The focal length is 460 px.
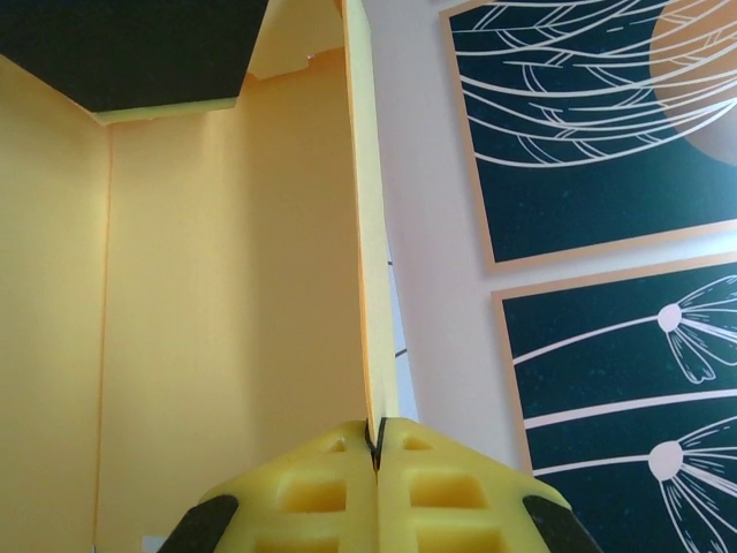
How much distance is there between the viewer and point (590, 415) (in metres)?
0.495

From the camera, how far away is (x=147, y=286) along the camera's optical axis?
0.565ft

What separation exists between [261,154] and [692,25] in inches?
21.01

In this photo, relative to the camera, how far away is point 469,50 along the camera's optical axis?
543 millimetres

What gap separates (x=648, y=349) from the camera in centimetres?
47.8

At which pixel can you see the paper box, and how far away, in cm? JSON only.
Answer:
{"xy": [230, 323], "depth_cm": 16.3}

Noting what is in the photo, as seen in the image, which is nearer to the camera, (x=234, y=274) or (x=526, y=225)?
(x=234, y=274)

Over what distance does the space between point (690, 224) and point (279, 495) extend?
0.539 meters

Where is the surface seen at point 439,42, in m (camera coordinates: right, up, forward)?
(0.087, 0.293, 0.554)

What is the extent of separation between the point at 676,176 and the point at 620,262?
10.4 centimetres

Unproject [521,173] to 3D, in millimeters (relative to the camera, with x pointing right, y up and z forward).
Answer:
(176, 124, 522)

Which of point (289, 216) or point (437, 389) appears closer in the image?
point (289, 216)

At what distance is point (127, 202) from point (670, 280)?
20.00 inches

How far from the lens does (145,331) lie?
17.1 cm

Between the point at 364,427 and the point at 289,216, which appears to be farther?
the point at 289,216

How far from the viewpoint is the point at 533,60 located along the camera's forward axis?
520mm

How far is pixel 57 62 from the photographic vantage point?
0.097 meters

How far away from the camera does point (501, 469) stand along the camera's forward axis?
70mm
